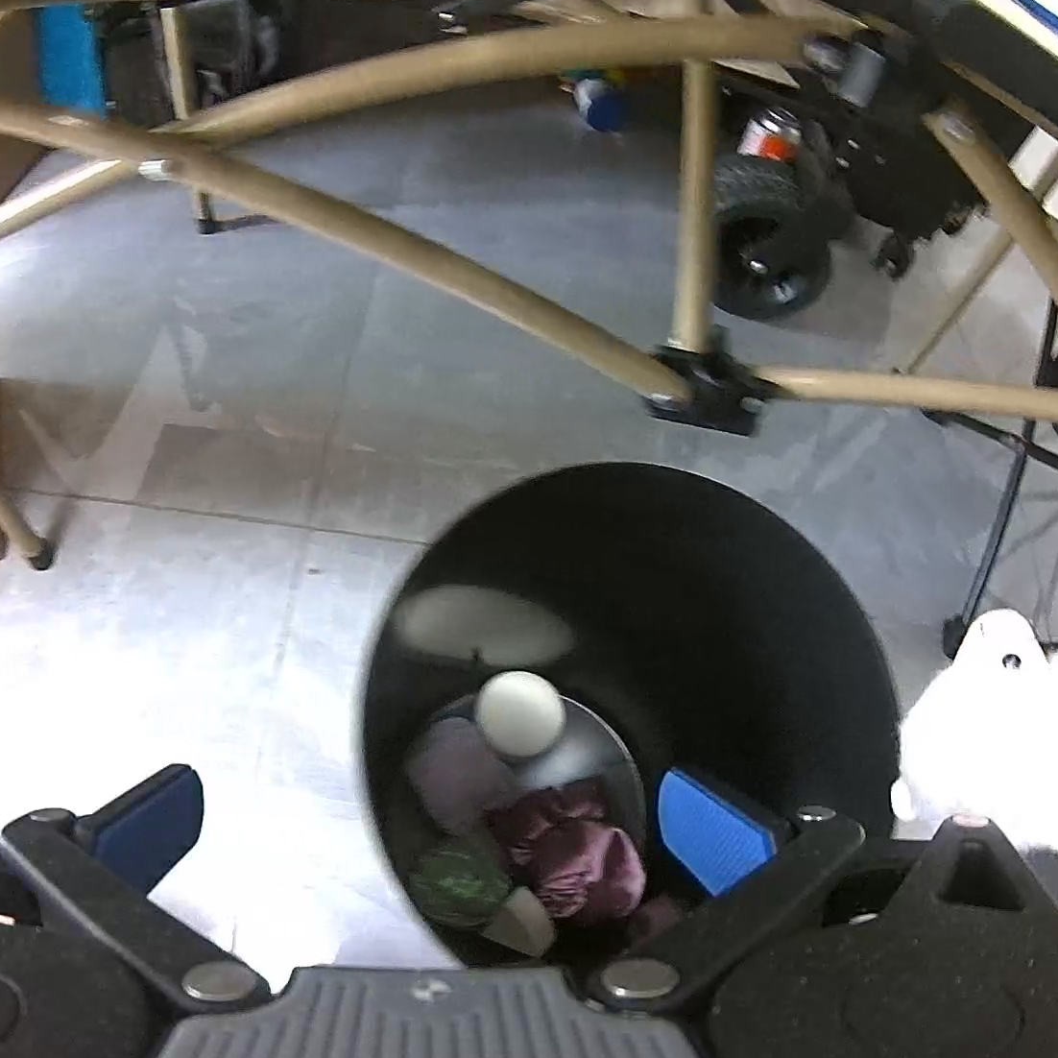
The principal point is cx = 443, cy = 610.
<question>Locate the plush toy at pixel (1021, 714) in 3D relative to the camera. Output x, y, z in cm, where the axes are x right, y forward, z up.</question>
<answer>14.4, 13.0, -3.0</answer>
